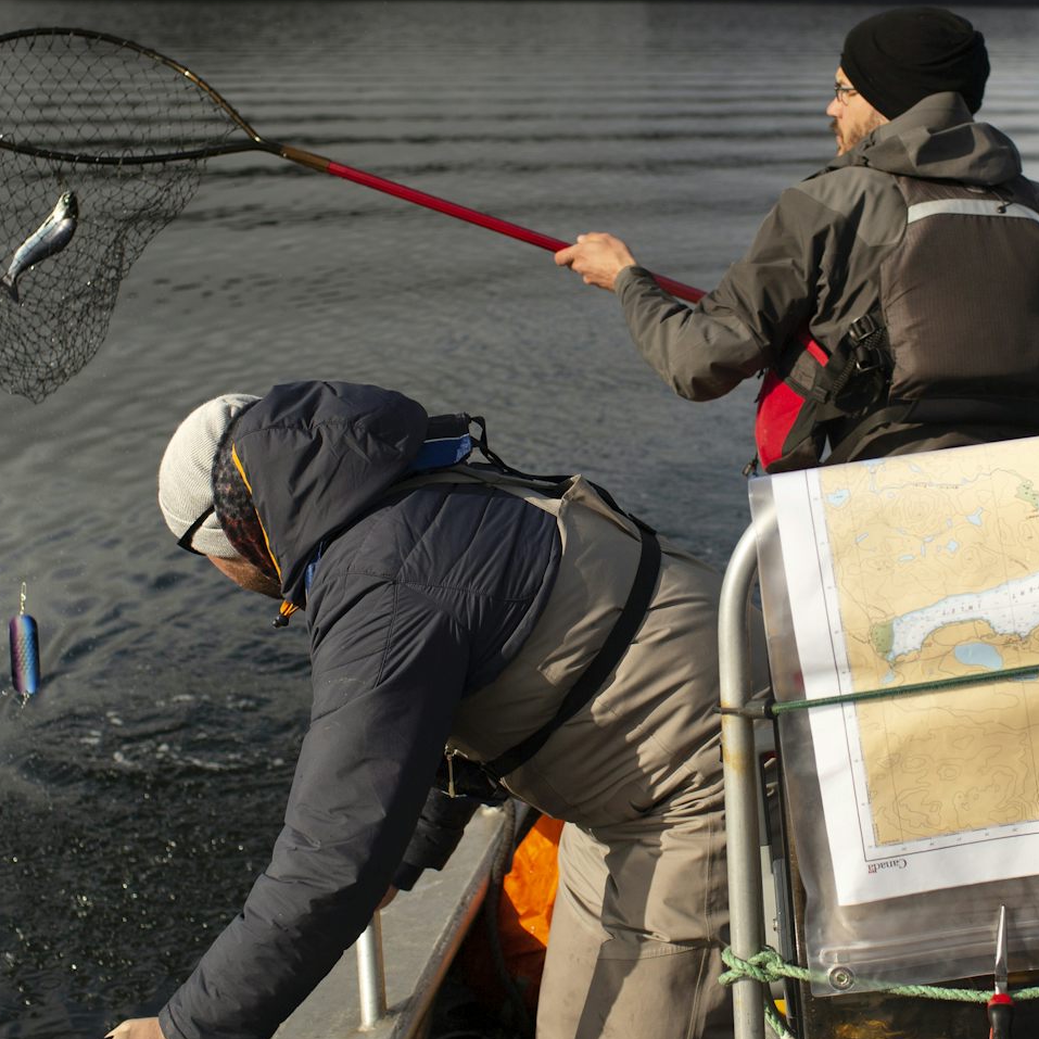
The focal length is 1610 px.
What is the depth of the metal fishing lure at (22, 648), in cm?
443.8
